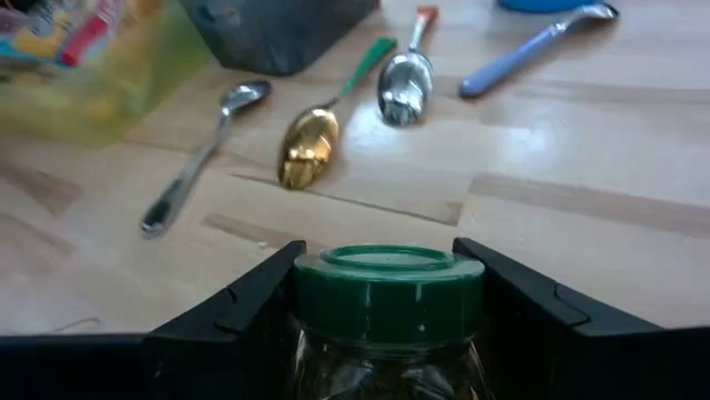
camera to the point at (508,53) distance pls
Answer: Roughly 279 millimeters.
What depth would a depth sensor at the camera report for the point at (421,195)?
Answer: I'd say 220 millimeters.
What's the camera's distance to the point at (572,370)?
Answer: The camera is 57 millimeters from the point at (572,370).
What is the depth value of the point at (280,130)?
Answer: Its depth is about 294 millimeters.
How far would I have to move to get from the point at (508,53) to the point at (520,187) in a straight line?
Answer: It comes to 130 millimeters.
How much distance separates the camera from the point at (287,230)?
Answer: Maybe 223 millimeters.
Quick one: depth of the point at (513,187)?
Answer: Looks like 209 millimeters.
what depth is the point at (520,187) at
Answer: Roughly 208 millimeters.
